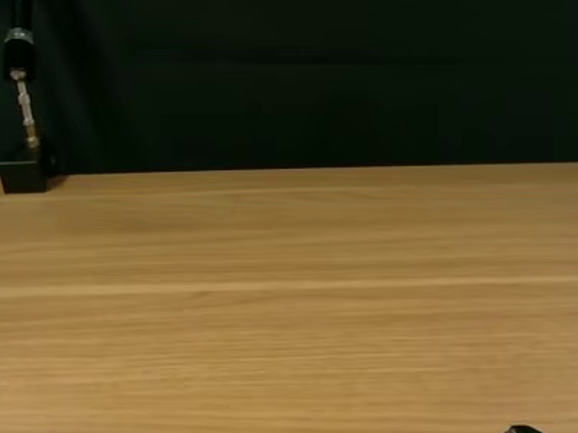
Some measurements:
In this picture, how far from the camera is point (294, 149)?

28.6 inches

depth of point (476, 322)

15.3 inches

Point (304, 9) — depth?

26.0 inches

How far are point (476, 322) and point (442, 64) from each other?

15.7 inches

What's nearer the camera in this picture, point (94, 313) or point (442, 64)?

point (94, 313)

Which sits closer to the camera, point (445, 394) or point (454, 146), in this frame?

point (445, 394)

